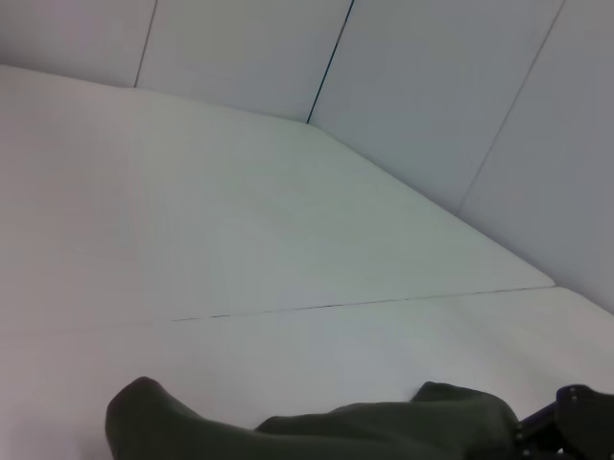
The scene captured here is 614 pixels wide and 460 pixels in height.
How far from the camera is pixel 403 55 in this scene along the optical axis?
3.442 feet

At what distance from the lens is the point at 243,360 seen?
389 mm

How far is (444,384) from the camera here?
448 mm

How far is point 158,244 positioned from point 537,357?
37.5 cm

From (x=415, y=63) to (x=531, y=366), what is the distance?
25.33 inches

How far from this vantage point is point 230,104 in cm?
106.1

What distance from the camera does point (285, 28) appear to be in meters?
1.05

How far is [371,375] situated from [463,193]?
2.003 feet

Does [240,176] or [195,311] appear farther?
[240,176]

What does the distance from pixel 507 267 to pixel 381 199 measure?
0.20 m

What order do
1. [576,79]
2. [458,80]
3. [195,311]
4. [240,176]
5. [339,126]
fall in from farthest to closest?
[339,126] → [458,80] → [576,79] → [240,176] → [195,311]

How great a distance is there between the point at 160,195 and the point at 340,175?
0.40 m

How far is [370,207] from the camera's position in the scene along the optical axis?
0.83 meters

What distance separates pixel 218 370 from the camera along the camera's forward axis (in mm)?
369

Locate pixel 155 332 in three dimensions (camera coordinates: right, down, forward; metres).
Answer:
(-0.094, 0.064, 0.383)

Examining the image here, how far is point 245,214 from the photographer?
0.63 meters

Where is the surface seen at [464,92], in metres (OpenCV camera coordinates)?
(0.270, -0.233, 0.968)

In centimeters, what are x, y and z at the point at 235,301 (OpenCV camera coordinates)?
(-5.1, 5.3, 45.4)

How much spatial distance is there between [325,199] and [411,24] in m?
0.44

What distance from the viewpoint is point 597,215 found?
824 millimetres

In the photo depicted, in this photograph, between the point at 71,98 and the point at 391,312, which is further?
the point at 71,98

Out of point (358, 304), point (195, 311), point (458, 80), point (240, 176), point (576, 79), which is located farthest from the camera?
point (458, 80)

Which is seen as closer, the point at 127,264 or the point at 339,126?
the point at 127,264
